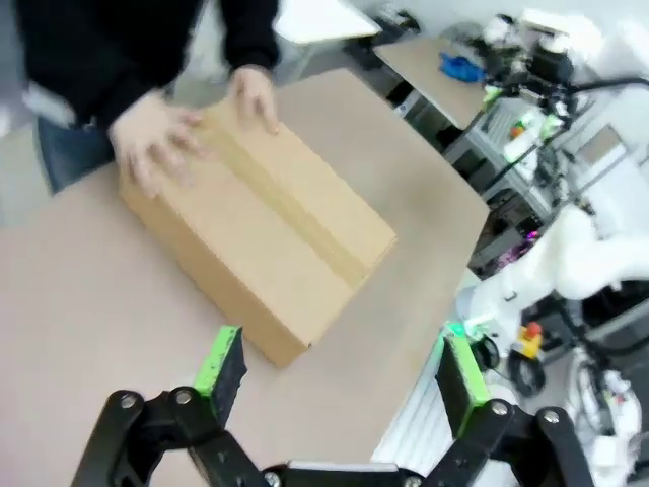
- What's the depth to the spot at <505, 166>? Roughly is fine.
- 60 inches
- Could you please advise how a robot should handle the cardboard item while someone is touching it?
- Wait until the hands move away
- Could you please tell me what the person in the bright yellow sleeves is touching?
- The person's sleeves are actually black rather than bright yellow, and they are touching a cardboard box.
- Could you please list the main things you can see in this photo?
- Cardboard box, hands, tables, gripper, robot arm, cluttered equipment
